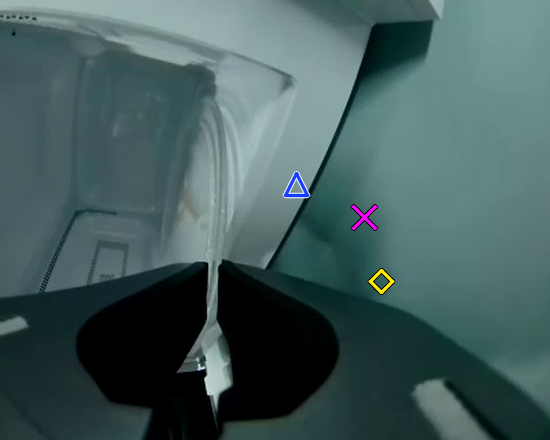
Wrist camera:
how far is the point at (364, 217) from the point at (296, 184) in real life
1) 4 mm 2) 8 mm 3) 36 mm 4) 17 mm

3)

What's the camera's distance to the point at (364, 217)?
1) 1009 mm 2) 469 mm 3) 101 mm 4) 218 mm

3)

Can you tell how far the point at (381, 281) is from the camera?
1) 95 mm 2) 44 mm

1)

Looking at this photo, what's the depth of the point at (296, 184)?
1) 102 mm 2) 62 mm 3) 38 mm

1)

